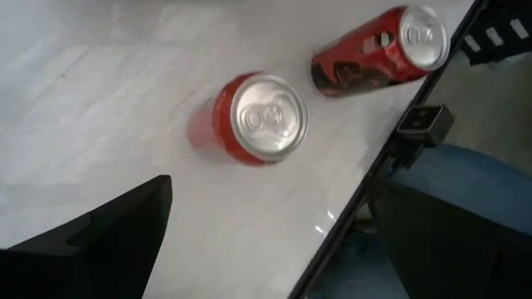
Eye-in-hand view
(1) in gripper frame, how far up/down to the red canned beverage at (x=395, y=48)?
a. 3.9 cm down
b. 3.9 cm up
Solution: b. 3.9 cm up
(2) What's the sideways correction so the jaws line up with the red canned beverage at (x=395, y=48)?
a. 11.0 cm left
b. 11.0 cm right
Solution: b. 11.0 cm right
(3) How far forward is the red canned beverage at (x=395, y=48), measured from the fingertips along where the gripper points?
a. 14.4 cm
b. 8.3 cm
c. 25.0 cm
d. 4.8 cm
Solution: a. 14.4 cm
